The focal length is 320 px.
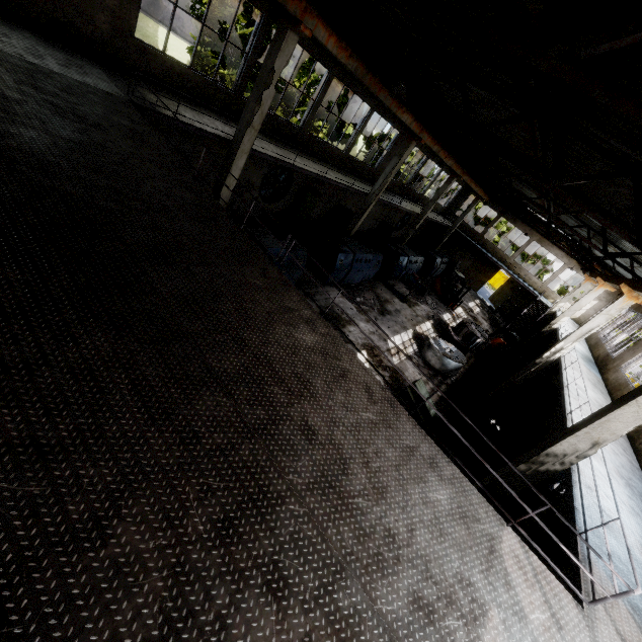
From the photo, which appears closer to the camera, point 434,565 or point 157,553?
point 157,553

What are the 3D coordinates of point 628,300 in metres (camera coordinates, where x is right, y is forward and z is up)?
(12.49, 13.14, 0.83)

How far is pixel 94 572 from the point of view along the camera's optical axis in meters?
1.96

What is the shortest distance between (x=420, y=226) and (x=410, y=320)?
2023cm

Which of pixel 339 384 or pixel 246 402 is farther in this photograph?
pixel 339 384

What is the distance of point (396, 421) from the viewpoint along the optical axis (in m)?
4.66

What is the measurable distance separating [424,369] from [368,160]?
2993cm

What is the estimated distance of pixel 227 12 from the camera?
1604cm

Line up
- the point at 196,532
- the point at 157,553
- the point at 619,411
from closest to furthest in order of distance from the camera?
1. the point at 157,553
2. the point at 196,532
3. the point at 619,411

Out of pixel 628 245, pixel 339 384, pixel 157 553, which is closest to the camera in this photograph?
pixel 157 553

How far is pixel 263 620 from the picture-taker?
2229 mm

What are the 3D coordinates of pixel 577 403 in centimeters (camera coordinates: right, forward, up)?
(853, 1073, -275)

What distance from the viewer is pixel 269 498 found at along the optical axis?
9.39 feet

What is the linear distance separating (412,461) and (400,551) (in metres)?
1.21

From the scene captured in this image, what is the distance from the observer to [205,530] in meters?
2.43

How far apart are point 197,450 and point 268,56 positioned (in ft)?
36.7

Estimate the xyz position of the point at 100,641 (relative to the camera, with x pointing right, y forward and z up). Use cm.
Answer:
(-121, 178, -177)

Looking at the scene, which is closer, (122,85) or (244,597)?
(244,597)

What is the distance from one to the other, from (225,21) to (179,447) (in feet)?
73.0

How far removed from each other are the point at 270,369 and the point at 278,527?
5.78 feet

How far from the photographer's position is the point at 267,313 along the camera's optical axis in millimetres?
4866

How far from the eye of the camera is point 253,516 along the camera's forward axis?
2681 millimetres

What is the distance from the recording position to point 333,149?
1812 cm
